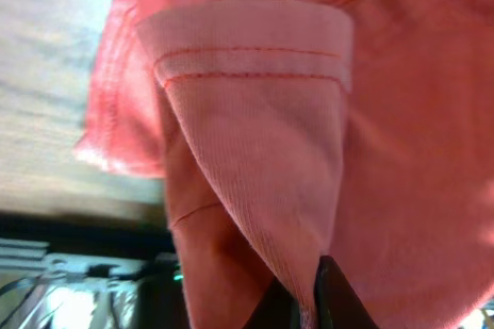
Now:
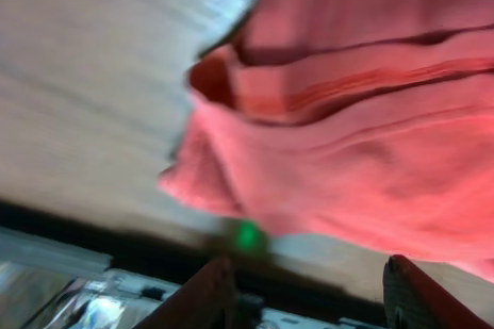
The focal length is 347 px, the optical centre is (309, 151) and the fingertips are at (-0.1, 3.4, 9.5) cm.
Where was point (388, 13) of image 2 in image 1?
out of view
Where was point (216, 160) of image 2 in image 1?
[130, 120]
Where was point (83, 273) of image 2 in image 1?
[23, 264]
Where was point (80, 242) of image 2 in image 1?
[6, 233]
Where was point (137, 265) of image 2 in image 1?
[79, 247]
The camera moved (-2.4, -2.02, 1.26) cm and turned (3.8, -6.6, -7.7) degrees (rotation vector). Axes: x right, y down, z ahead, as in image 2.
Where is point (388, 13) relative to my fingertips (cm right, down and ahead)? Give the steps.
Match in image 1: out of view, so can't triangulate
Depth ~ 13.5 cm
Right of the camera = (x - centre x) * depth / focal length = (388 - 309) * 13.5 / 347 = 3.1 cm
Down from the camera = (y - centre y) * depth / focal length = (13 - 151) * 13.5 / 347 = -5.4 cm
Offset = (right, down, depth) - fingertips = (3.1, -5.4, 13.5) - (-0.1, 3.4, 9.5) = (3.2, -8.8, 4.0) cm
Would the fingertips close on that exact spot? no
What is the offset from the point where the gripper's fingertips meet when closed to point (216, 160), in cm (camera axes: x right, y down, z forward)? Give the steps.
Match in image 1: (130, 120)
Lens distortion: small
Without the rotation = (130, 120) rotated by (-3.8, 6.6, 7.7) degrees = (183, 124)
Shift in y = 124 - 160 = -36 px
Pixels from centre = 124 - 151 = -27 px
Depth = (focal length * move down - pixels from centre * move ahead) / shift = (347 * (-2.02) - (-27) * 1.26) / (-36) = (-700.94 - (-34.02)) / (-36) = -666.92 / (-36) = 18.5 cm
Right of the camera = (x - centre x) * depth / focal length = (216 - 309) * 18.5 / 347 = -5.0 cm
Down from the camera = (y - centre y) * depth / focal length = (160 - 151) * 18.5 / 347 = 0.5 cm
Offset = (right, down, depth) - fingertips = (-5.0, 0.5, 18.5) - (-0.1, 3.4, 9.5) = (-4.9, -2.9, 9.0) cm
Would the fingertips close on that exact spot? no
